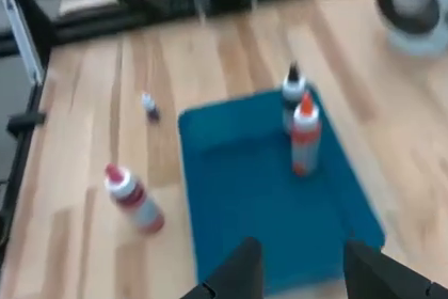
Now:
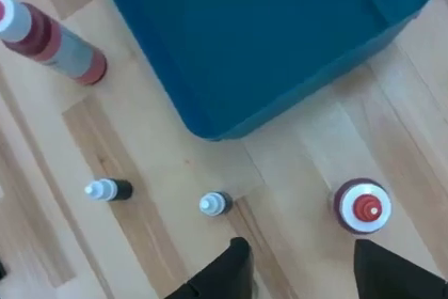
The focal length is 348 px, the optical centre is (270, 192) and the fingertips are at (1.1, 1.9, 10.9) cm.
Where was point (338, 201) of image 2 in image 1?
out of view
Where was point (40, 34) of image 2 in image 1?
[135, 196]
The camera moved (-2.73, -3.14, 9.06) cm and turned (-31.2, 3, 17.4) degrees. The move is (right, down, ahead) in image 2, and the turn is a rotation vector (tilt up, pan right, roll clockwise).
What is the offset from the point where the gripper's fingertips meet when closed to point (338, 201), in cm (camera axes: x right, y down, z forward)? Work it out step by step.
Match in image 1: out of view, so can't triangulate
Depth by eye ~ 21.4 cm
Right of the camera = (x - centre x) * depth / focal length = (338 - 270) * 21.4 / 348 = 4.2 cm
Down from the camera = (y - centre y) * depth / focal length = (201 - 192) * 21.4 / 348 = 0.6 cm
From the fingertips = (right, down, depth) - fingertips = (4.2, 0.6, 21.4) - (1.1, 1.9, 10.9) = (3.1, -1.3, 10.5) cm
Would the fingertips close on that exact spot? no
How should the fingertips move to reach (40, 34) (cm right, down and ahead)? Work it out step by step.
Match in image 1: (135, 196)
Lens distortion: small, but the point shifts too little to triangulate reliably
Depth by eye ~ 24.0 cm
Right of the camera ~ -16.2 cm
Down from the camera ~ -11.0 cm
From the fingertips = (right, down, depth) - fingertips = (-16.2, -11.0, 24.0) - (1.1, 1.9, 10.9) = (-17.3, -12.9, 13.1) cm
Would the fingertips close on that exact spot? no
